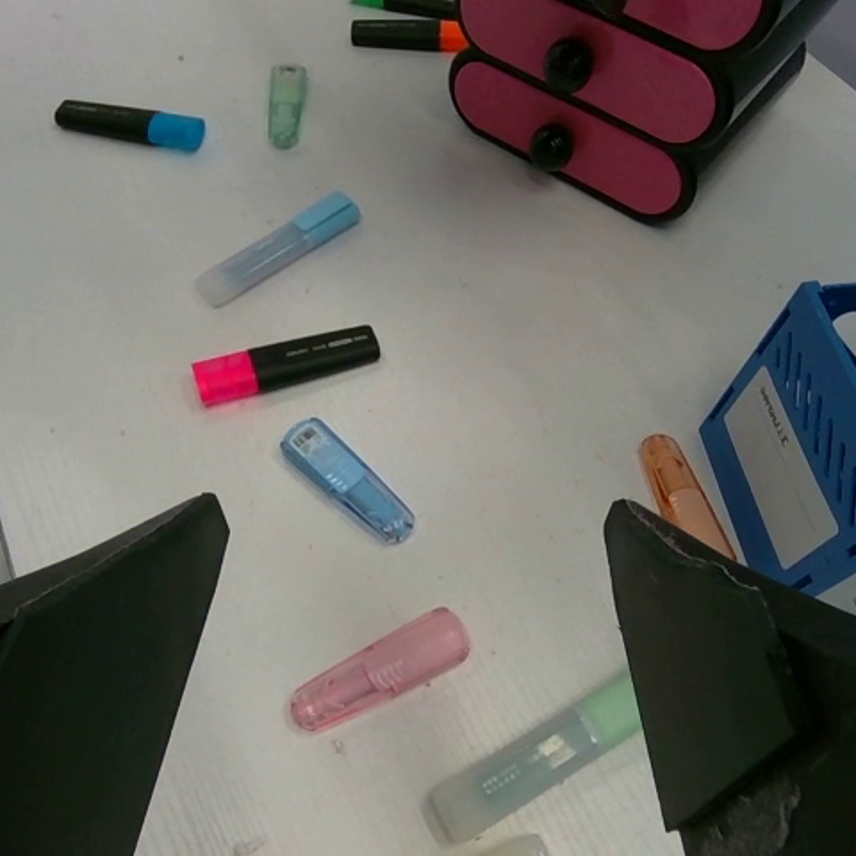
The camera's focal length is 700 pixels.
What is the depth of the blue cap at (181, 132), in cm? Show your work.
Real size ≈ 3.9 cm
Opposite edges: (146, 128), (203, 135)
Size in the image = √((203 - 146)² + (135 - 128)²) = 57 px
Depth = focal length × real size / size in the image = 700 × 3.9 / 57 = 47.9 cm
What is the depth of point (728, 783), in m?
0.089
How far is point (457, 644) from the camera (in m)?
0.324
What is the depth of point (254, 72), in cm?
54.6
